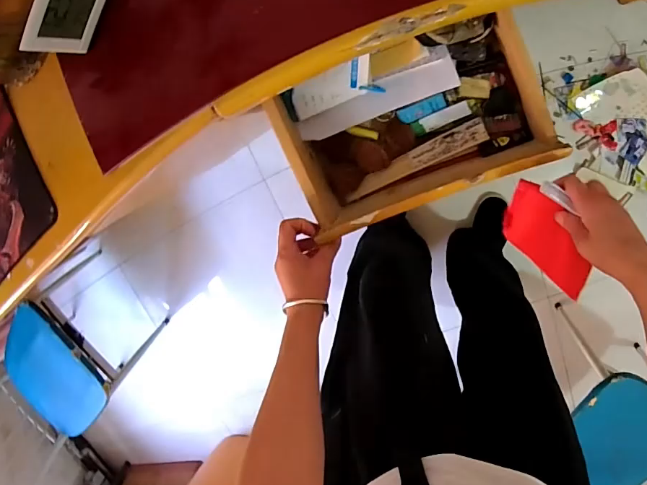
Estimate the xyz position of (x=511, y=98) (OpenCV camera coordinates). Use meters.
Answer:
(0.231, -0.197, 0.518)

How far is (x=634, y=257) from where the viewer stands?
33.3 cm

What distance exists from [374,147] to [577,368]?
3.487 ft

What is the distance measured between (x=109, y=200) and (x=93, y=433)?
5.695 ft

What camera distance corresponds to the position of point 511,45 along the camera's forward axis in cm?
46.8

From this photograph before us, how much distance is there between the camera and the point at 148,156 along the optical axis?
1.611ft

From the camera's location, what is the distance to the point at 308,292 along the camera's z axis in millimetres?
500

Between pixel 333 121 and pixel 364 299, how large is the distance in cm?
32.4

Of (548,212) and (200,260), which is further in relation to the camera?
(200,260)

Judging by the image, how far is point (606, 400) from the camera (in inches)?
28.82

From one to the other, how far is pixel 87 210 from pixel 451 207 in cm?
88.9

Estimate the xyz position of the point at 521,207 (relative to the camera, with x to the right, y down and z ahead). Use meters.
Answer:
(0.215, -0.044, 0.456)

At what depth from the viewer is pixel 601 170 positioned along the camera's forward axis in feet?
3.175

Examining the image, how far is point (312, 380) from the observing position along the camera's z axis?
449 millimetres

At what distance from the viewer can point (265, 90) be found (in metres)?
0.448

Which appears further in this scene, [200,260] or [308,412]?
[200,260]

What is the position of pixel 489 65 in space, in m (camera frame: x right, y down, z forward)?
(0.201, -0.240, 0.520)

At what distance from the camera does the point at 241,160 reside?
3.851ft

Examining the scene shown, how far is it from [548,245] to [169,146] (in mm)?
439

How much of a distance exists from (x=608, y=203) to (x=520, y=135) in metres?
0.180
